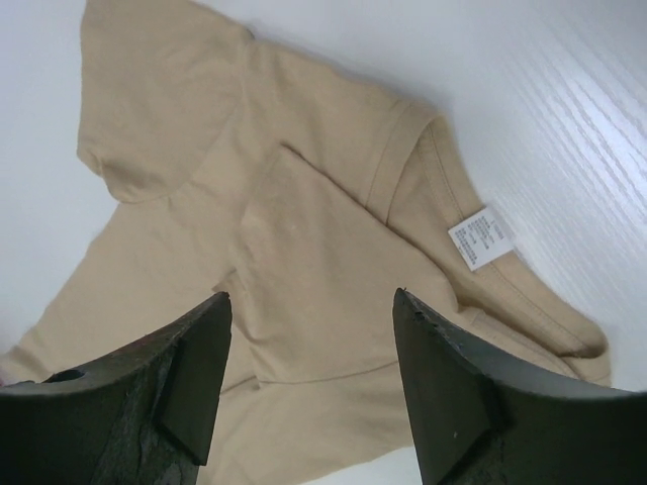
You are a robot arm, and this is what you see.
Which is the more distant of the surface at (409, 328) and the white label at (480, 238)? I'd go with the white label at (480, 238).
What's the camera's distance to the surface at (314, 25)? Looks like 26.9 centimetres.
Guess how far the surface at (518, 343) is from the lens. Roughly 26.8 centimetres from the viewpoint.
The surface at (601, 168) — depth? The camera is 22.3 centimetres from the surface at (601, 168).
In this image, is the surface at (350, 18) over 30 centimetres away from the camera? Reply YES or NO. NO
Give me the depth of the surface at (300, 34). Somewhere near 27.4 centimetres.
